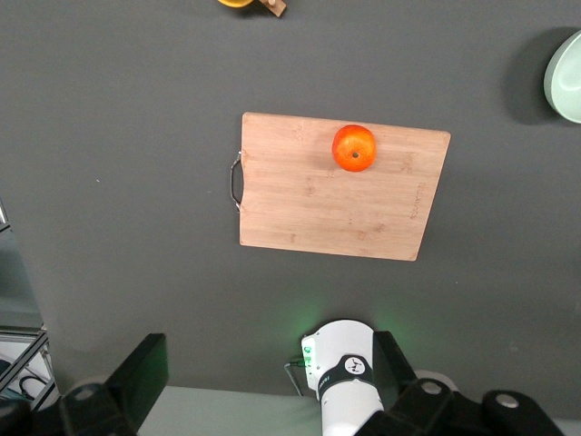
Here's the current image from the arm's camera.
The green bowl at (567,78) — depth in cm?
51.8 cm

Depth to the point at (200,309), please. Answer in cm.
74.1 cm

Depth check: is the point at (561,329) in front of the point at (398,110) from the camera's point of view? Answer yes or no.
no

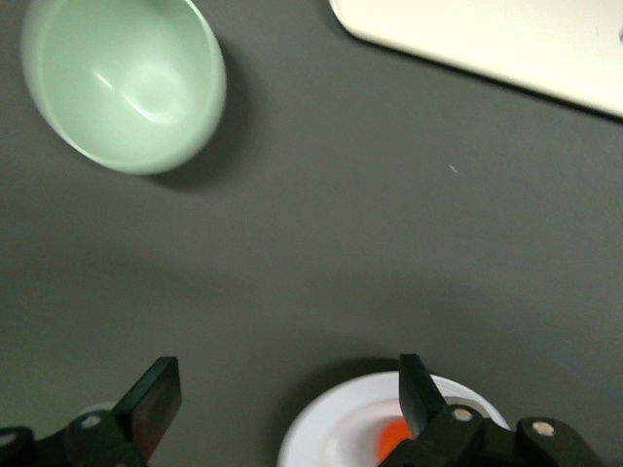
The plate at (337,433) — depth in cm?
35.9 cm

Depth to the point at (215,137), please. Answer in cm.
32.3 cm

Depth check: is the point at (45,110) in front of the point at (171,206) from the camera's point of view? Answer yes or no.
yes

